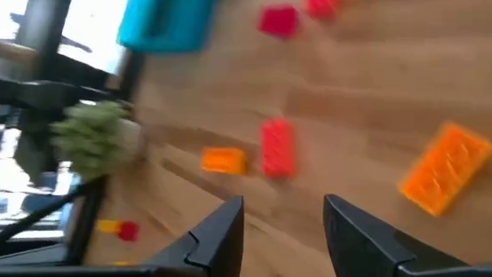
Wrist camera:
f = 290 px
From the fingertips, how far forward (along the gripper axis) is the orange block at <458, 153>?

approx. 11.0 cm

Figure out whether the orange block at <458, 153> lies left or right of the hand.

right

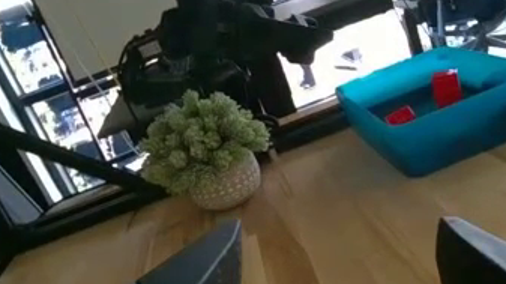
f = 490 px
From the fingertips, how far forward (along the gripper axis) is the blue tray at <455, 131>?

approx. 39.6 cm

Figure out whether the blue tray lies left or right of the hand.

right

